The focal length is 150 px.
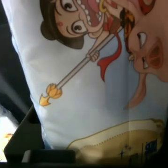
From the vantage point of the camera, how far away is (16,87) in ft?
1.017

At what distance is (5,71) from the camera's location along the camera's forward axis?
1.067 ft

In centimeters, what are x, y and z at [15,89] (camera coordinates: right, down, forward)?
(-13.9, 1.2, 30.7)

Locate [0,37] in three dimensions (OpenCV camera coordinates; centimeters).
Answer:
(-21.3, -12.0, 38.3)

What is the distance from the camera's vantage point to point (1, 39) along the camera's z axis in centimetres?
37.8

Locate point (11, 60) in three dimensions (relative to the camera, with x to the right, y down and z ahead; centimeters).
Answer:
(-16.5, -5.4, 34.5)

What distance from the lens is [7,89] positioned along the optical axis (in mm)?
303

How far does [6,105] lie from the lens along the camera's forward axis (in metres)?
0.285

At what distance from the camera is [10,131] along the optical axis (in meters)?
0.165

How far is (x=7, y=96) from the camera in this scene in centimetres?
29.5

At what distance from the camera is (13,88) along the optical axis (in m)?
0.308

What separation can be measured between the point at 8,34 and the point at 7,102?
0.202 metres

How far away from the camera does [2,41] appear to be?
1.234 ft
